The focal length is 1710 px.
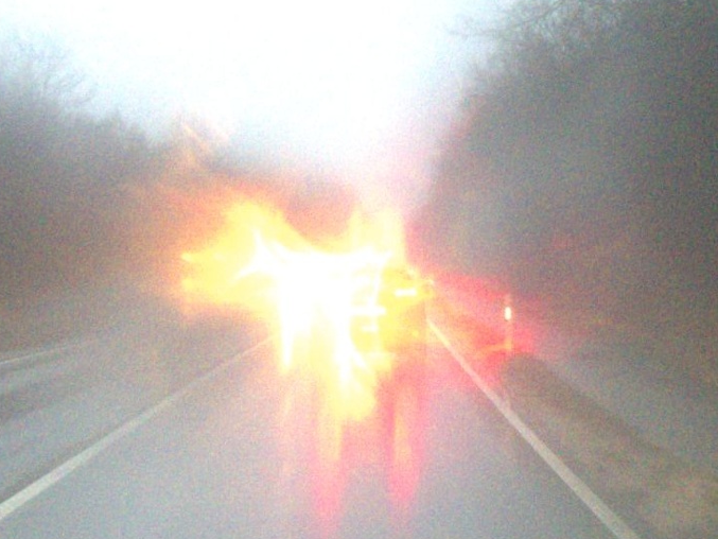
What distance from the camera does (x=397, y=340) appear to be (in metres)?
24.7

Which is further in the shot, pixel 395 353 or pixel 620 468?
pixel 395 353

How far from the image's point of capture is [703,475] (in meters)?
12.8

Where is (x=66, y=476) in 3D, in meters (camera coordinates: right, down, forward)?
(-2.17, 1.46, 12.70)

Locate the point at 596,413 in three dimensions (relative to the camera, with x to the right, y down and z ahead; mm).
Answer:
(2558, 1468, 18382)

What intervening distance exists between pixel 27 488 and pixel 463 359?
13.9 metres

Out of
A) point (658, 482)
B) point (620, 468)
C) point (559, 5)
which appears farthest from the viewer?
point (559, 5)

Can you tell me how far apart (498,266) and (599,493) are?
59.5 feet

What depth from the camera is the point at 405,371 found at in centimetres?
2465

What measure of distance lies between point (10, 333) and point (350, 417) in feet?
27.2

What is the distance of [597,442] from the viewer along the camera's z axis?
620 inches

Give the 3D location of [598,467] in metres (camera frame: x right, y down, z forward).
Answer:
(1.91, 1.51, 13.66)

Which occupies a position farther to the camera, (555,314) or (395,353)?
(555,314)

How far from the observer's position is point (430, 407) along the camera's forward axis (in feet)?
80.4

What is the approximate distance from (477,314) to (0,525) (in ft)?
65.7

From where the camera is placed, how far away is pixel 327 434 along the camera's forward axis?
970 inches

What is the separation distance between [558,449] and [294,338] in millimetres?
10607

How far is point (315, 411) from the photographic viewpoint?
966 inches

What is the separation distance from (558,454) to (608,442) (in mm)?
1386

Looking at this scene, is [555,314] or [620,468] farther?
[555,314]

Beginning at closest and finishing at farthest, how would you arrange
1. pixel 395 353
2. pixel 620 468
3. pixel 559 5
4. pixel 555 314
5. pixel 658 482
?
pixel 658 482 → pixel 620 468 → pixel 395 353 → pixel 555 314 → pixel 559 5

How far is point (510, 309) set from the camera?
29.6 meters

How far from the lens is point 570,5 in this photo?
106ft
